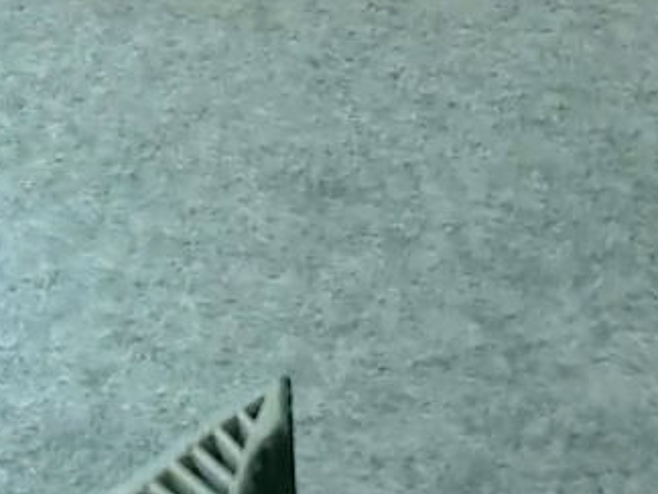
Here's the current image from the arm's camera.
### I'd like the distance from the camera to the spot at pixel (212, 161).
Close to 14.4 in.

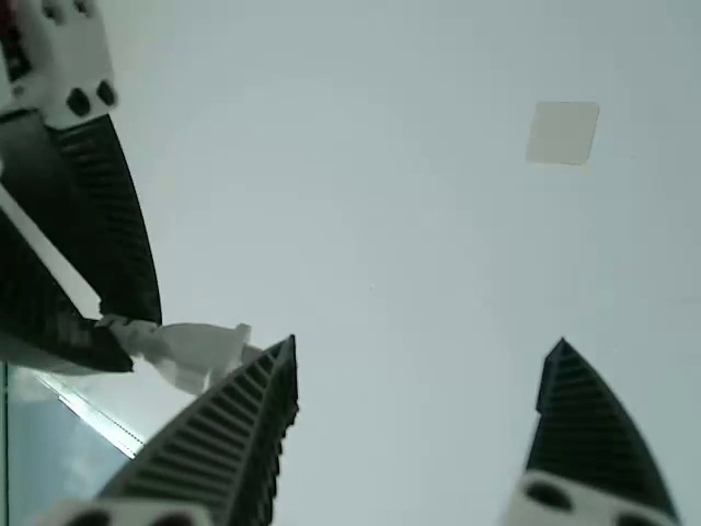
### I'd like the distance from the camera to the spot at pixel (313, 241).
Close to 24.1 in.

